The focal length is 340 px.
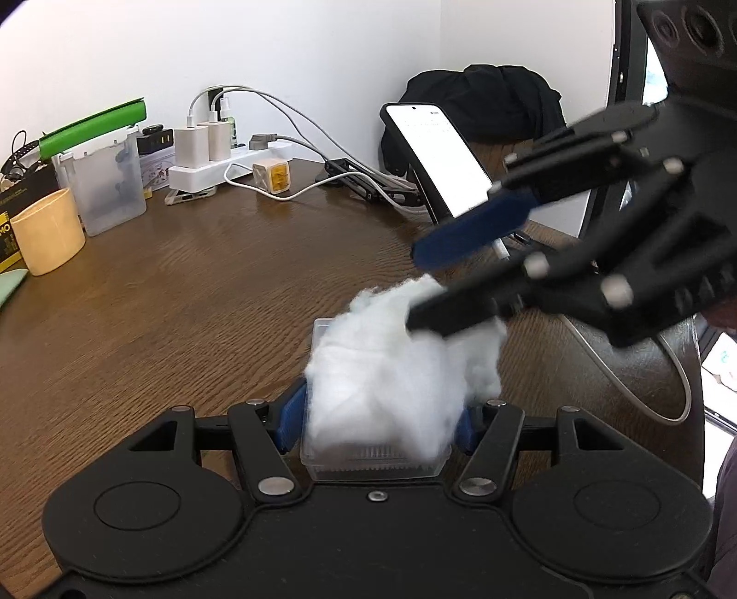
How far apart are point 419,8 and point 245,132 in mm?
698

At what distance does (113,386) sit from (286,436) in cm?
13.8

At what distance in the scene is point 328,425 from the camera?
0.352ft

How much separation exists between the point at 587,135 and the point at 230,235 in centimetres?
30.1

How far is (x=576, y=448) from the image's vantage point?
6.5 cm

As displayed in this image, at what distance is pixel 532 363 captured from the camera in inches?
7.21

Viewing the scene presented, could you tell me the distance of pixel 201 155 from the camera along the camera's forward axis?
37.9cm

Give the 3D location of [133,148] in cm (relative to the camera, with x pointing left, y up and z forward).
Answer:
(30.3, 19.0, 31.3)

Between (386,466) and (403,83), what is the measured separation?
3.445 ft

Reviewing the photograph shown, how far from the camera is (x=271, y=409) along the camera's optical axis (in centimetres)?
10.3

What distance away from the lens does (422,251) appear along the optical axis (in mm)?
144

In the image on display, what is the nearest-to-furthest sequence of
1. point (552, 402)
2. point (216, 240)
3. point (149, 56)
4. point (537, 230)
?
point (552, 402) < point (216, 240) < point (537, 230) < point (149, 56)

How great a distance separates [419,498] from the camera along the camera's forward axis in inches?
2.20

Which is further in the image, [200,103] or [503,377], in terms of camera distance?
[200,103]

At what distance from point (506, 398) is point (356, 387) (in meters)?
0.09

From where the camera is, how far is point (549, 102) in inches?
26.22

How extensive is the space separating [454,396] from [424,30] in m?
1.14

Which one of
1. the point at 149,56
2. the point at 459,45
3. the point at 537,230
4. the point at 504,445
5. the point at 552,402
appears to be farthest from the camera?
the point at 459,45

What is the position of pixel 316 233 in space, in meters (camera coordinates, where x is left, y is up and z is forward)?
(0.056, 0.062, 0.305)

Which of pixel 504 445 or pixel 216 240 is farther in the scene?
pixel 216 240

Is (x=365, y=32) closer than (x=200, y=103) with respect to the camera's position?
No

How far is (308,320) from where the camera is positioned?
20.9cm

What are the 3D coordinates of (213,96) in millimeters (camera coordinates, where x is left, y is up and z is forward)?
(307, 382, 501)
